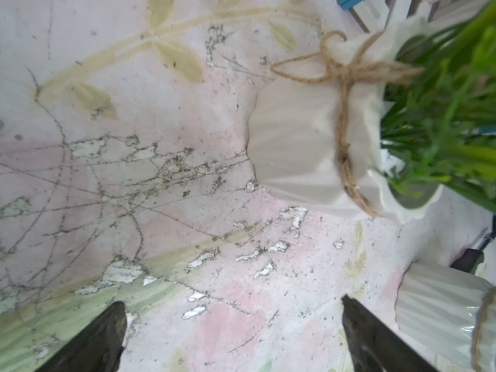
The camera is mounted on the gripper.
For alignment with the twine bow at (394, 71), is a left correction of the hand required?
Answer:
no
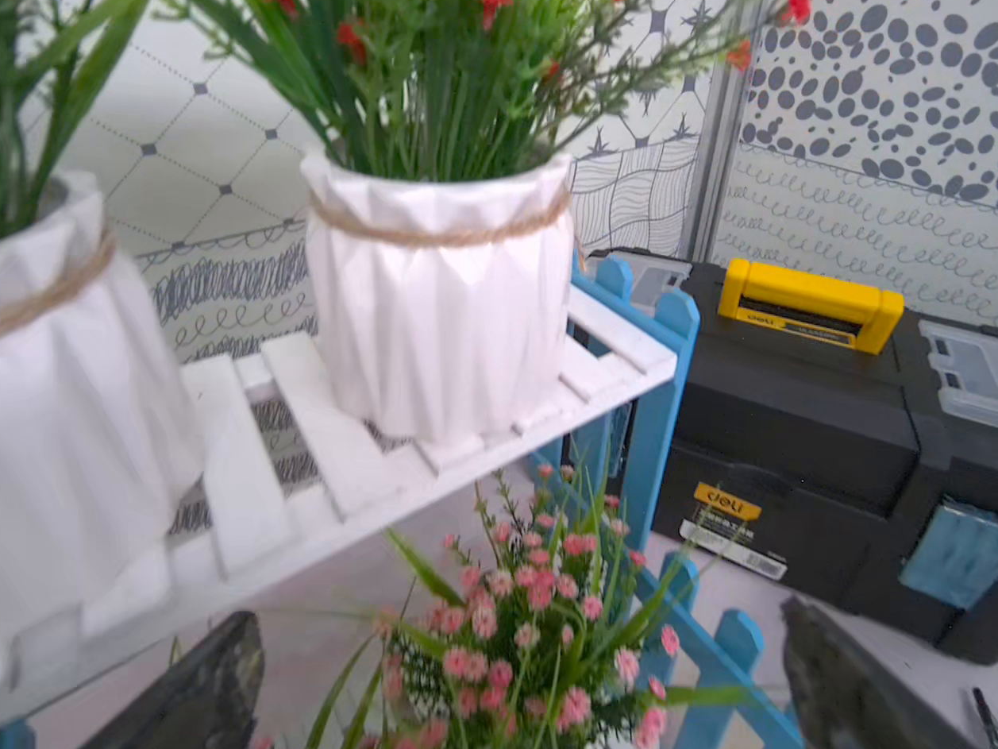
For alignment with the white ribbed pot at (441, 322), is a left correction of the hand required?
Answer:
yes
